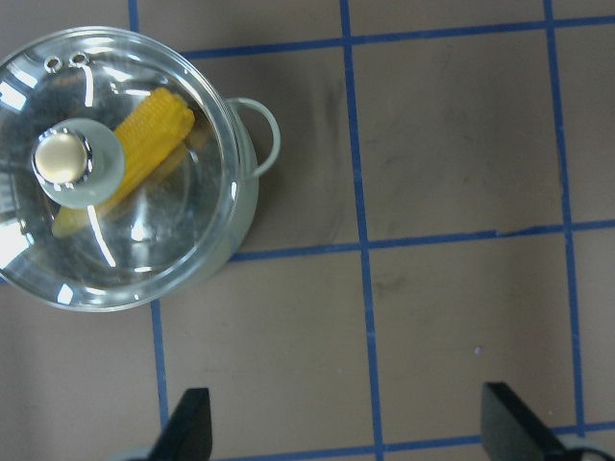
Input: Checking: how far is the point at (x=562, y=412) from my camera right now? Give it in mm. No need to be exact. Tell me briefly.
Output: Depth: 508mm.
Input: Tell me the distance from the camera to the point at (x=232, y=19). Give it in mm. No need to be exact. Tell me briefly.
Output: The camera is 497mm from the point at (x=232, y=19).
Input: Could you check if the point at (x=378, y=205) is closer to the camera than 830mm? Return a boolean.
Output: True
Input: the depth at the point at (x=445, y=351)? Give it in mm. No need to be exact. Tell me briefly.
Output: I'd say 506mm.
